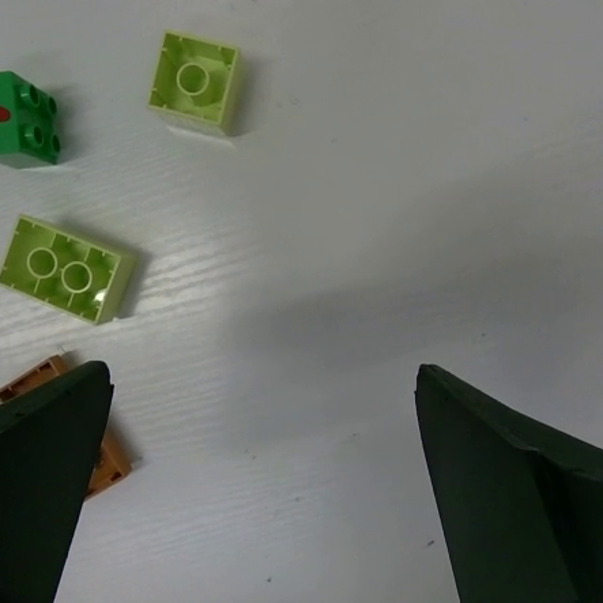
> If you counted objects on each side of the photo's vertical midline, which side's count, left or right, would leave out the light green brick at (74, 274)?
Right
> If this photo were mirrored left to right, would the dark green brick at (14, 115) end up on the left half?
No
